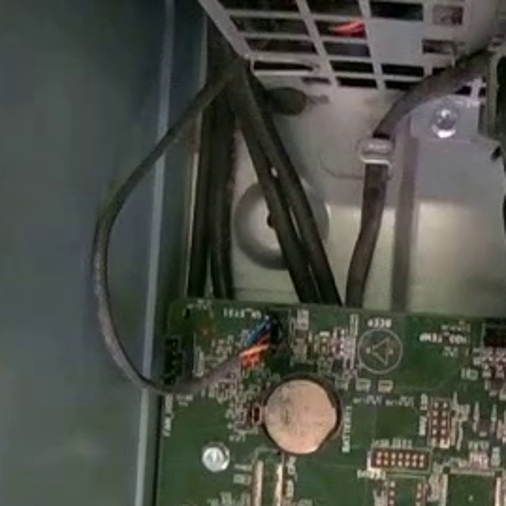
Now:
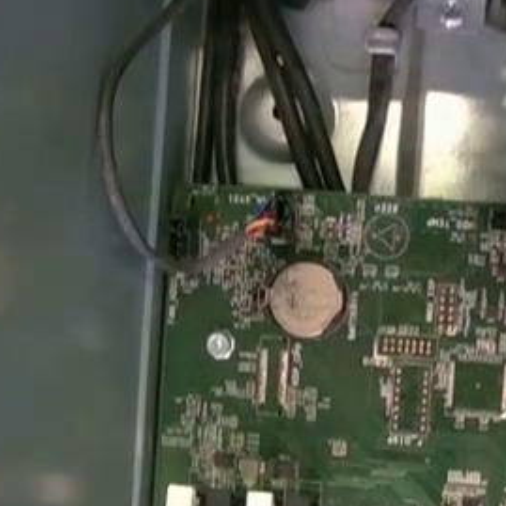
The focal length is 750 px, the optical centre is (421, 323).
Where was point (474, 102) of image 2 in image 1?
[468, 212]
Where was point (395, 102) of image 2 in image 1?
[389, 209]
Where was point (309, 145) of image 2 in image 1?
[303, 253]
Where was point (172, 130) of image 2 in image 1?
[167, 245]
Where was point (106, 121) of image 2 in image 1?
[100, 264]
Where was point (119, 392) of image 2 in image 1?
out of view
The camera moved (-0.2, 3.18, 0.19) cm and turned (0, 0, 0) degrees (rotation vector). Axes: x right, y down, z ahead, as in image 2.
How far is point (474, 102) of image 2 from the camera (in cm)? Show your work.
In image 1: (468, 212)
Lens distortion: small
Corrected for the turn = (468, 212) rotated by (0, 0, 0) degrees = (468, 212)
Shift in y = 212 − 102 = 110 px
Pixels from centre = 212 − 323 = -111 px
Depth = (focal length × move down − pixels from centre × move ahead) ÷ shift = (750 × 3.18 − (-111) × 0.19) ÷ 110 = (2385 − (-21.09)) ÷ 110 = 2406.09 ÷ 110 = 21.9 cm
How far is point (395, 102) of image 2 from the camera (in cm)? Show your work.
In image 1: (389, 209)
Lens distortion: small
Corrected for the turn = (389, 209) rotated by (0, 0, 0) degrees = (389, 209)
Shift in y = 209 − 102 = 107 px
Pixels from centre = 209 − 323 = -114 px
Depth = (focal length × move down − pixels from centre × move ahead) ÷ shift = (750 × 3.18 − (-114) × 0.19) ÷ 107 = (2385 − (-21.66)) ÷ 107 = 2406.66 ÷ 107 = 22.5 cm
